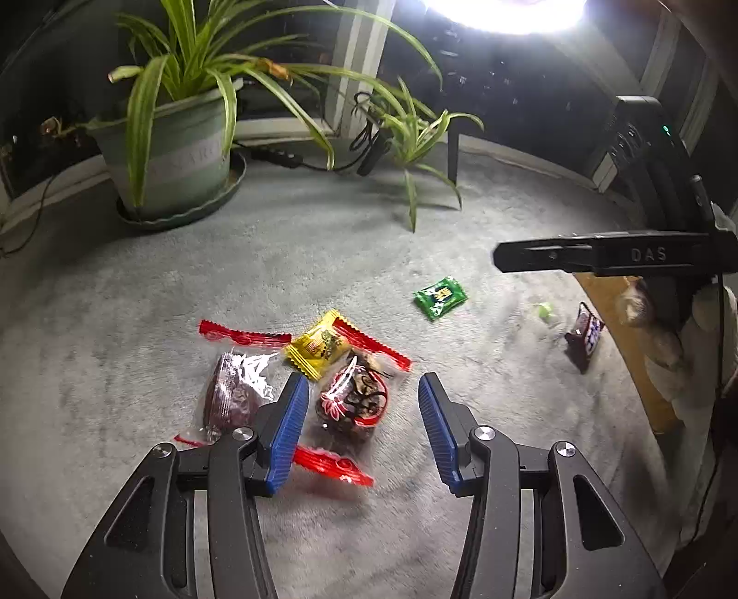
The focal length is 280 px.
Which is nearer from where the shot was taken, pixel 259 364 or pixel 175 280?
pixel 259 364

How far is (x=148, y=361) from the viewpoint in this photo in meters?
0.144

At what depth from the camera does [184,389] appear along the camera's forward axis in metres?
0.142

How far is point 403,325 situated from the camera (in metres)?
0.200

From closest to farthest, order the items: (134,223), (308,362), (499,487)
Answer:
(499,487)
(308,362)
(134,223)

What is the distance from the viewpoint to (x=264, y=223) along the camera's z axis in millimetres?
235

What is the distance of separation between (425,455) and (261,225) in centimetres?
22.0

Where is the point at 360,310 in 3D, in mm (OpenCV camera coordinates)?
(-3, 3, 201)

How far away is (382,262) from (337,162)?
0.176 m

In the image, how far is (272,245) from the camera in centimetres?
22.1

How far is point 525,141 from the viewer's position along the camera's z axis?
50.2cm

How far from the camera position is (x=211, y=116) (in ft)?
0.536

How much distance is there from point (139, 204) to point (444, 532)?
0.245 meters

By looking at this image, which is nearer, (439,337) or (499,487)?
(499,487)

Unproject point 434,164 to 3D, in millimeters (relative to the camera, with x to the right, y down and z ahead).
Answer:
(105, -214, 380)

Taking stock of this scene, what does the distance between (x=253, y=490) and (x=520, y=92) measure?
26.85 inches

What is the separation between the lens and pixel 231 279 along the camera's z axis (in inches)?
7.64

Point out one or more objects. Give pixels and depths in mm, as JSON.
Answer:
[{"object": "yellow candy", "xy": [318, 348], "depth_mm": 168}, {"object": "green potted spider plant", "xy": [180, 152], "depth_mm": 166}, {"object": "dark wrapped bar", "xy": [585, 334], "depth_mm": 210}]
